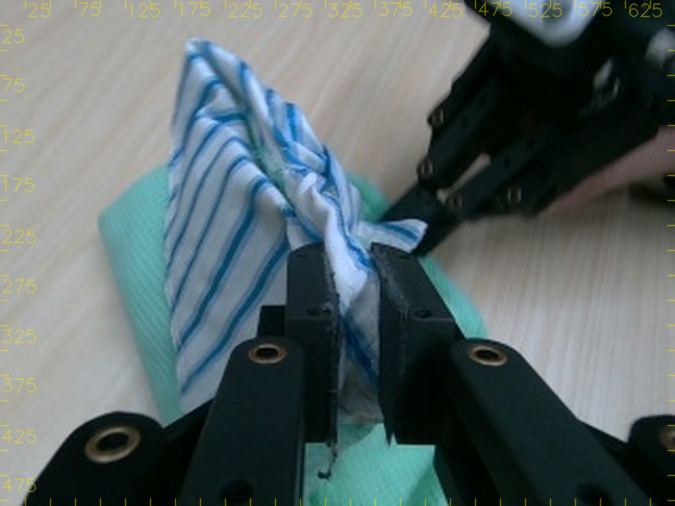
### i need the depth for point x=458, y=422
approx. 7.1 cm

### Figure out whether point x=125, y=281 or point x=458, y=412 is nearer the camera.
point x=458, y=412

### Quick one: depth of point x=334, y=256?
approx. 10.4 cm

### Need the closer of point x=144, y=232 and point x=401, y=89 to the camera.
point x=144, y=232

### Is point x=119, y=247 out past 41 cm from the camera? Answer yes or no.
no

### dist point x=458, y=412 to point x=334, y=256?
approx. 4.6 cm

